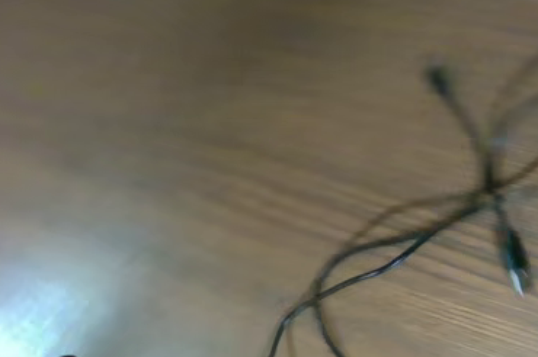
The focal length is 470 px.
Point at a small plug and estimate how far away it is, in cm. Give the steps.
Pixel: (514, 254)
Opposite edges: (504, 226), (526, 291)
Size in the image = √((526 - 504)² + (291 - 226)²) = 69 px
Actual size ≈ 3.9 cm
Distance from the camera = focal length · actual size / size in the image = 470 · 3.9 / 69 = 26.6 cm
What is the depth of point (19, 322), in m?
0.380
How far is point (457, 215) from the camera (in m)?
0.280
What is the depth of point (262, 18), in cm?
32.3
